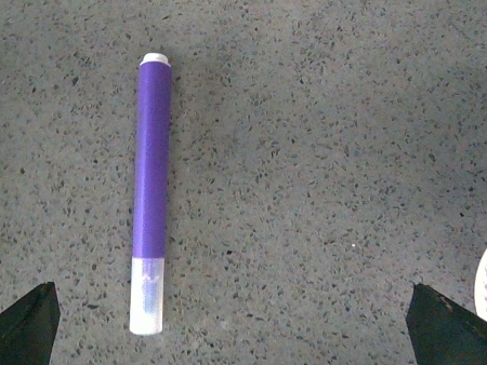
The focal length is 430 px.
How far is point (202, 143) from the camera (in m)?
0.215
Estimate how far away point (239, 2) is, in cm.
22.0
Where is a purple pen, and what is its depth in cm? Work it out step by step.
Pixel: (154, 69)
Edges: (145, 334), (155, 53)
Span in the image = sqrt((155 - 145)^2 + (334 - 53)^2) = 281 px
Actual span ≈ 13.2 cm
Depth = focal length * actual span / span in the image = 430 * 13.2 / 281 = 20.2 cm
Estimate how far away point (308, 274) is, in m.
0.212
